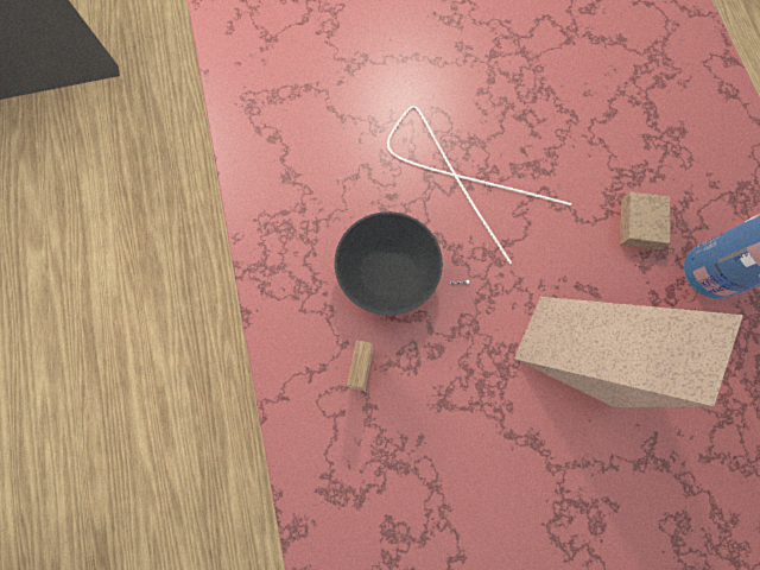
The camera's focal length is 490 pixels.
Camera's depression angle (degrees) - 76 deg
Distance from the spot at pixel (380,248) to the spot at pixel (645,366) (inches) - 12.1 in
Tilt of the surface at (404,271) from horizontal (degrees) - 1 deg
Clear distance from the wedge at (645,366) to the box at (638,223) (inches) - 4.1 in
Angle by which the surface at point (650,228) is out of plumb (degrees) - 90 deg
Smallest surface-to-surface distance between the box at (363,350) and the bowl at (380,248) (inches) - 1.4 in
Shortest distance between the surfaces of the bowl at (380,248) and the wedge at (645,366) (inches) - 4.8 in
